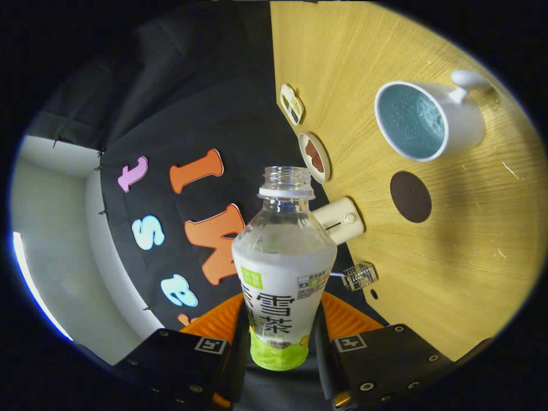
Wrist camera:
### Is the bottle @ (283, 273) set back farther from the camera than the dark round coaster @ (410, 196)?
no

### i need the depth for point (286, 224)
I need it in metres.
0.095

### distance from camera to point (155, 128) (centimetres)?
91.8

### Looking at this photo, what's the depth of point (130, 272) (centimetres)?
95.0

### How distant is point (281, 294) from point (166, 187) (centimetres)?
100.4

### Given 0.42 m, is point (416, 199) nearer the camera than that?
yes

